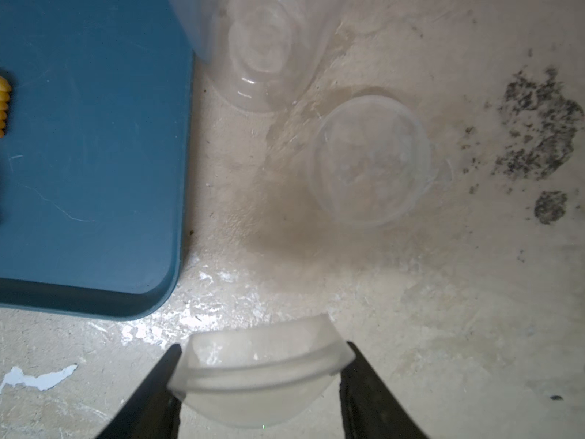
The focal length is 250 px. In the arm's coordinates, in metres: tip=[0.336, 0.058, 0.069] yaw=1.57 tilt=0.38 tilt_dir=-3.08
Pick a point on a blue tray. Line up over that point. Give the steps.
Blue tray: at (84, 168)
Going straight down, the gripper lands at: (261, 298)
Error right in the picture ≈ -0.103 m
Error up in the picture ≈ 0.074 m
Picture right, in the arm's axes = (cos(yaw), sin(yaw)) = (cos(1.57), sin(1.57)) = (0.001, 1.000)
Picture up, in the arm's axes = (-sin(yaw), cos(yaw)) = (-1.000, 0.001)
Move = error right · picture right + error up · picture up = -0.103 · (0.001, 1.000) + 0.074 · (-1.000, 0.001) = (-0.074, -0.103) m
New position = tip + move = (0.336, 0.058) + (-0.074, -0.103) = (0.262, -0.045) m
Distance to move = √((-0.074)² + (-0.103)²) = 0.127 m
Lined up before moving (within 0.02 m)? 0.127 ≥ 0.02, so no
